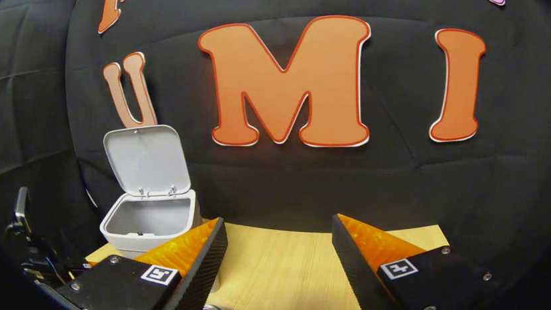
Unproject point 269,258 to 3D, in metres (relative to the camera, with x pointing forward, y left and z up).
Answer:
(0.453, 0.012, -0.280)

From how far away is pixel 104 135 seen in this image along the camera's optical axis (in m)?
0.529

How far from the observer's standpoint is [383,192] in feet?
1.627

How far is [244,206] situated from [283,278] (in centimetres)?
27.2

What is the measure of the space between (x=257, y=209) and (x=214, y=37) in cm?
51.2

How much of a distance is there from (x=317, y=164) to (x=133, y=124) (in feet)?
1.737

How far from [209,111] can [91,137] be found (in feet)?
1.562

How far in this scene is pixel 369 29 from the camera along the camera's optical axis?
0.319m

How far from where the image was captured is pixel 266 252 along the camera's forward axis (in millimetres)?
477

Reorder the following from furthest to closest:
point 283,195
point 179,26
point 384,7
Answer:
point 283,195, point 179,26, point 384,7

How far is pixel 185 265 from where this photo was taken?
3.59 inches

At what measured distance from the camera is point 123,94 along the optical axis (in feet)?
1.579

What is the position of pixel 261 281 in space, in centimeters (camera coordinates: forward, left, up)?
(38.1, 2.8, -30.9)

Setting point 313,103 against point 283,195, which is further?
point 283,195

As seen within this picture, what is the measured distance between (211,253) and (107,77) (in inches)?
25.39

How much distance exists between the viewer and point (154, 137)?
0.401m

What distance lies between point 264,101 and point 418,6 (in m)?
0.431

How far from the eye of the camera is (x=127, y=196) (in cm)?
43.0

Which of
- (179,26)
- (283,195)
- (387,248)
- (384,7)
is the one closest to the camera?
(387,248)

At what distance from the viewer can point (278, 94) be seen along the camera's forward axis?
0.421 m

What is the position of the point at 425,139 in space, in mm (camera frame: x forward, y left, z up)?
(411, -350, 27)

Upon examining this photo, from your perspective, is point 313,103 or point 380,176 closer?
point 313,103
